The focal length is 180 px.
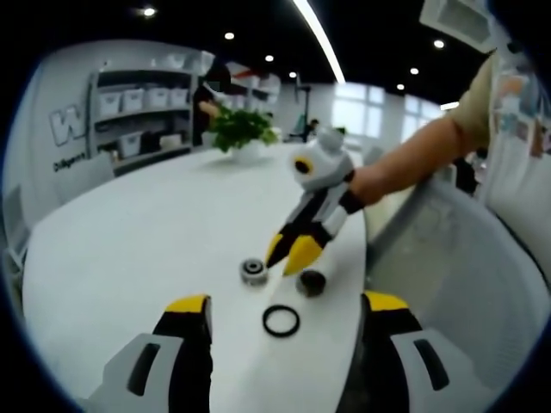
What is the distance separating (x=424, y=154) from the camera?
0.225 metres

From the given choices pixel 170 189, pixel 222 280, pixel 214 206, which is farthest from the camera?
pixel 170 189

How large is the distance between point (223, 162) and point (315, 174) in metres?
0.816

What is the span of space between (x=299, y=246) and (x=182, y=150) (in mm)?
2875

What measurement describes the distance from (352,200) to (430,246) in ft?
0.461

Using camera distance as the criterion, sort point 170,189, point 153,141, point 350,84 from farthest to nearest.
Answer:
1. point 350,84
2. point 153,141
3. point 170,189

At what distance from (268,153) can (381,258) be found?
1.030 meters

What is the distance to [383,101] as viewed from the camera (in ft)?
11.896

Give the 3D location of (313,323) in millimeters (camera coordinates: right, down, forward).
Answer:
(39, 140, 196)

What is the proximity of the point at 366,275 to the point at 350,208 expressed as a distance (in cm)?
17.2

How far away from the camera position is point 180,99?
169.4cm

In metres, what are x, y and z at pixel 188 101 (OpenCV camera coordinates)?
(-1.264, -1.479, 1.890)

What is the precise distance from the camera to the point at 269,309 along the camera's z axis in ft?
0.685

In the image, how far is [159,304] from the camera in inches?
7.41

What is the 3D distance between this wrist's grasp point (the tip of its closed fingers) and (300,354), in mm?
110

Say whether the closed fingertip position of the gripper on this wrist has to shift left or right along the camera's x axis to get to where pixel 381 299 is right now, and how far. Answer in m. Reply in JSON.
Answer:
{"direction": "right", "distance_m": 0.056}

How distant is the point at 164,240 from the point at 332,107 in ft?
16.608

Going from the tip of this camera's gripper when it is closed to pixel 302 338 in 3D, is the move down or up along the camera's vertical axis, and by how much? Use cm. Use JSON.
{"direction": "down", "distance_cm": 9.0}

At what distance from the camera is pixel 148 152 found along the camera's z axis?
167.4cm

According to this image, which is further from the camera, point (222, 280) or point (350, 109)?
point (350, 109)

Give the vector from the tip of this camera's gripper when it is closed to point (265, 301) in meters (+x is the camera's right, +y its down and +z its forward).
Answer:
(-0.026, 0.062, 0.107)

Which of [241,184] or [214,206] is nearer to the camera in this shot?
[214,206]

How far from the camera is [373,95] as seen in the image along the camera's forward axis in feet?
12.054

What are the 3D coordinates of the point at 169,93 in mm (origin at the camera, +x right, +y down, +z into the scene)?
(-1340, -1397, 1521)

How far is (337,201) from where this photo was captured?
20.9 cm

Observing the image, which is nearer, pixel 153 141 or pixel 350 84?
pixel 153 141

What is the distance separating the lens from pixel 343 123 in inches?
167.93
